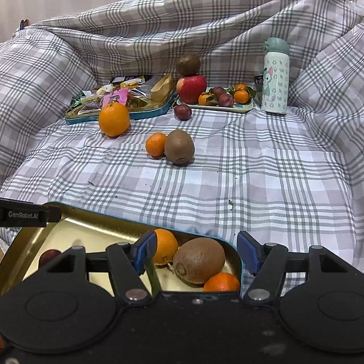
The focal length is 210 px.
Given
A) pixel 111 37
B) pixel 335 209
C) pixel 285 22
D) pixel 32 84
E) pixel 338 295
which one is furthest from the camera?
pixel 111 37

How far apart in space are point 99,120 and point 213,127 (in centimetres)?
23.9

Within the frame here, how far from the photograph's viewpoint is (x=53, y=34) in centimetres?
47.4

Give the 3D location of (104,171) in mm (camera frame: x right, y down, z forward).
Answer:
(-135, -18, 348)

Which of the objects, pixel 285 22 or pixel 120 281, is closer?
pixel 120 281

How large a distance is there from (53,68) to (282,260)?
2.278 feet

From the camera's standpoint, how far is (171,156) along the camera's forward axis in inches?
12.65

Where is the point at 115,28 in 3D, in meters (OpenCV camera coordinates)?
(-0.214, -0.464, 0.488)

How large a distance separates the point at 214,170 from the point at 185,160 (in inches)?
1.92

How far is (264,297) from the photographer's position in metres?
0.052

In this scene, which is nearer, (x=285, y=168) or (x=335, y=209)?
(x=335, y=209)

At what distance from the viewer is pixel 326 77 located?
0.334 m

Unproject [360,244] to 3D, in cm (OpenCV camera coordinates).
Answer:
(26.1, 9.3, 21.3)

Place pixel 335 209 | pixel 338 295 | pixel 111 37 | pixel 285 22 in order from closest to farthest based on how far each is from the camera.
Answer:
pixel 338 295
pixel 335 209
pixel 285 22
pixel 111 37

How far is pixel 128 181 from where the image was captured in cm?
32.4

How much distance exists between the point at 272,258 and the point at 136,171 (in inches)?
11.37

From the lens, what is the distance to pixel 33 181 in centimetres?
34.9

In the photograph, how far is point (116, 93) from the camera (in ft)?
1.579

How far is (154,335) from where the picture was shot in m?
0.041

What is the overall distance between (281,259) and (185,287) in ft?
0.564

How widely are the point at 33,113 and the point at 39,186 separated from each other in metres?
0.246

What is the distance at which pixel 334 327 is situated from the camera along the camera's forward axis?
33 mm

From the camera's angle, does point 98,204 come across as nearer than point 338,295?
No
